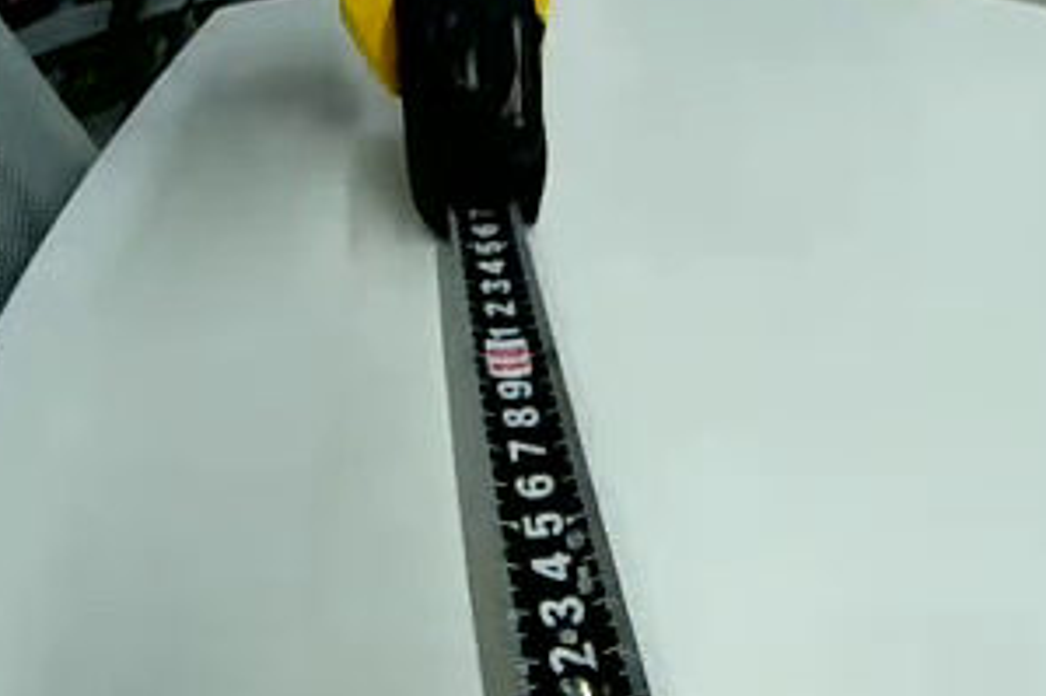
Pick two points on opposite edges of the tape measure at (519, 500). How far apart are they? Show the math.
Real size ≈ 2.9 cm
Edges: (462, 516), (587, 482)
Size in pixels = √((587 − 462)² + (516 − 482)²) = 130 px
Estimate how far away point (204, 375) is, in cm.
19.8
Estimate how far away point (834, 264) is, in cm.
24.8
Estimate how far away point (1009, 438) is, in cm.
18.5
